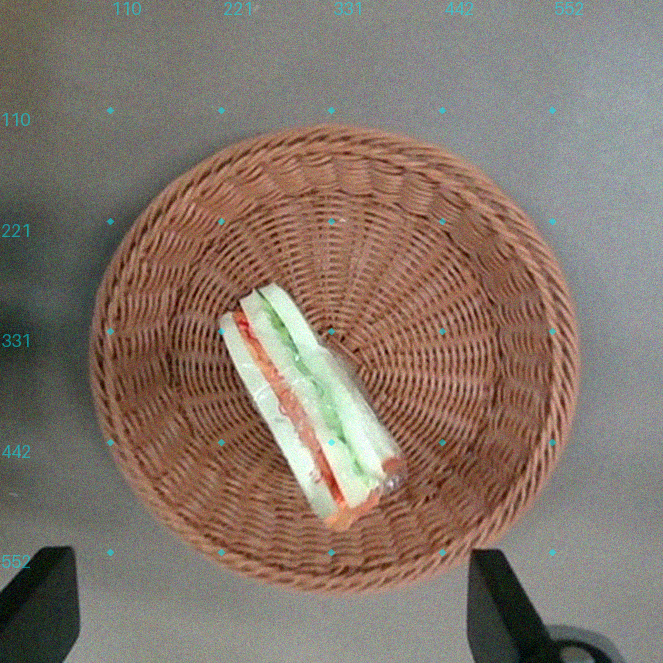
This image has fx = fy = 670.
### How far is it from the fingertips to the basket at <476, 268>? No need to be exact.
The basket at <476, 268> is located 29 centimetres from the end effector's fingertips.

